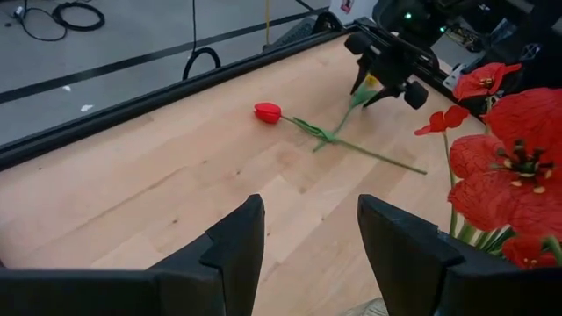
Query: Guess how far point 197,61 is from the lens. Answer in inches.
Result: 68.6 in
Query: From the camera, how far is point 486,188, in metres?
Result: 0.076 m
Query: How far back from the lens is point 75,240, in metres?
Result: 0.314 m
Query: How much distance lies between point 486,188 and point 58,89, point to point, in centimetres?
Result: 192.0 cm
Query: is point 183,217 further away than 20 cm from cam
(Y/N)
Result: Y
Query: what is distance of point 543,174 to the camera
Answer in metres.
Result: 0.068 m
